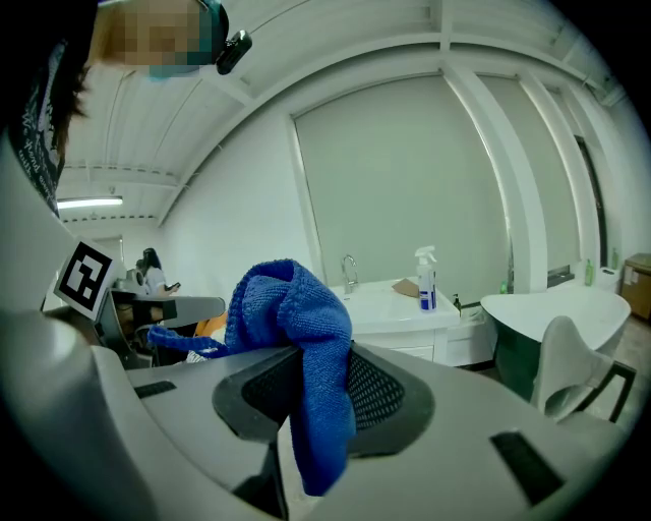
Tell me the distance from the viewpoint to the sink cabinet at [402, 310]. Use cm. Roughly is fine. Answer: 56 cm
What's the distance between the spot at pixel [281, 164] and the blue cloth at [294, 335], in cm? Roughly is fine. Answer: 151 cm
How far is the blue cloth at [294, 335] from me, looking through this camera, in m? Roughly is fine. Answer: 0.09 m
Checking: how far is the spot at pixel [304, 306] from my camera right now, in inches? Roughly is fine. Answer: 3 in
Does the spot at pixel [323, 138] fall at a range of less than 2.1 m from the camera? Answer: yep
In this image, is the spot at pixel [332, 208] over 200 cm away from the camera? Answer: nope
